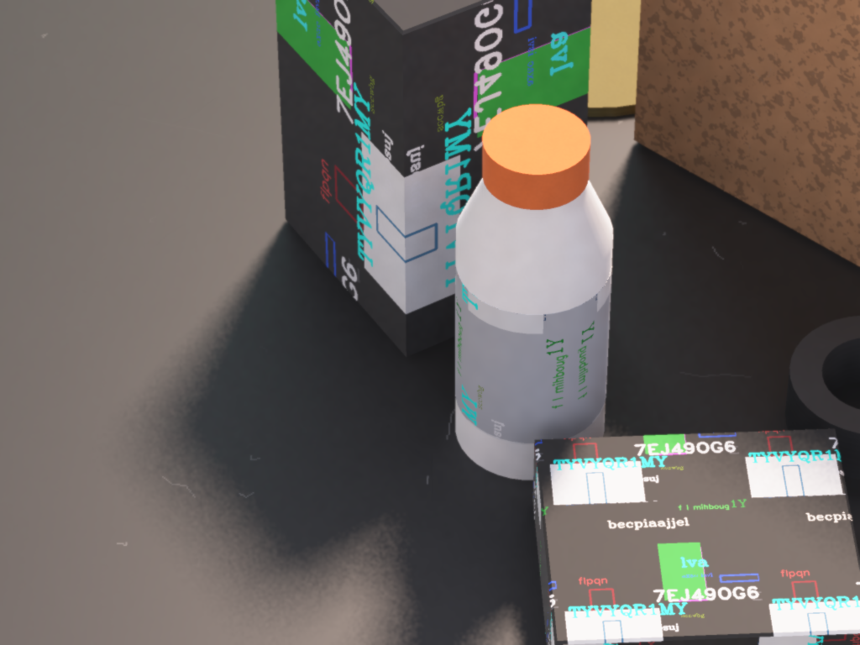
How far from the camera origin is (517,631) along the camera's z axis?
945 mm

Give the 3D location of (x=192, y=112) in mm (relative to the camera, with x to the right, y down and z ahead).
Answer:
(-79, -70, 1111)

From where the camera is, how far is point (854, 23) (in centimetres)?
99.6

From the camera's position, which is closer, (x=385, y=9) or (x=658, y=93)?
(x=385, y=9)

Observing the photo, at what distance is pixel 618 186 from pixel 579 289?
149 mm

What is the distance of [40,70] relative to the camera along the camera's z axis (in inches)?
44.40

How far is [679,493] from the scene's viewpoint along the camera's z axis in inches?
37.28

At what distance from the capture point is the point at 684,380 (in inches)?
40.09

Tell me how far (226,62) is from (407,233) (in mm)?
165

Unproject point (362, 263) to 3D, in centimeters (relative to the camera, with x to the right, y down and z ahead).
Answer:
(-2.1, -1.8, 102.8)

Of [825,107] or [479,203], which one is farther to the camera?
[825,107]

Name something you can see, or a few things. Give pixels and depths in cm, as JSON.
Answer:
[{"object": "bottle", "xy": [531, 293], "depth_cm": 93.6}]

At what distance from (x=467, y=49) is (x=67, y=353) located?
16.7 cm

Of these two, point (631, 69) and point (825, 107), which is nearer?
point (825, 107)

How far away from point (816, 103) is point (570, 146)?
0.431 ft

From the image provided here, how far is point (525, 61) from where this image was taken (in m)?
0.973

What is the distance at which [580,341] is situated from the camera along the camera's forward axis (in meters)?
0.955

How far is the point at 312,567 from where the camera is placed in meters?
0.963
